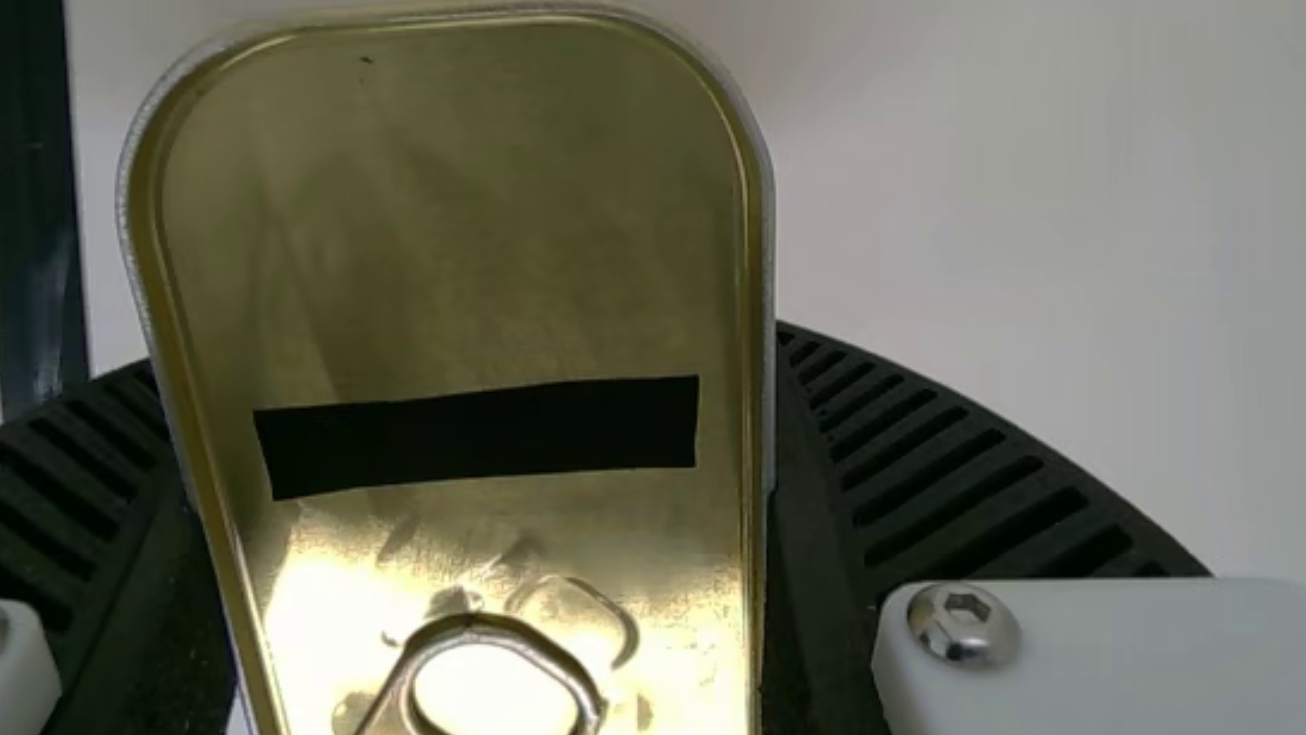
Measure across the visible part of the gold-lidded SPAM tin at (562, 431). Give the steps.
True span ~ 5.6 cm
Opposite edges: (173, 431), (772, 431)
Apparent span = 772 - 173 = 599 px
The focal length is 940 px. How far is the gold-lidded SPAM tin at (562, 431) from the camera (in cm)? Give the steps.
Depth = focal length * true span / apparent span = 940 * 5.6 / 599 = 8.8 cm
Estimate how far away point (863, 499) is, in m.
0.084
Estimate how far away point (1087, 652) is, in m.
0.061
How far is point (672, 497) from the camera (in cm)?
9.1
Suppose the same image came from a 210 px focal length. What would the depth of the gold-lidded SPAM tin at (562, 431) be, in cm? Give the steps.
Depth = focal length * true span / apparent span = 210 * 5.6 / 599 = 2.0 cm
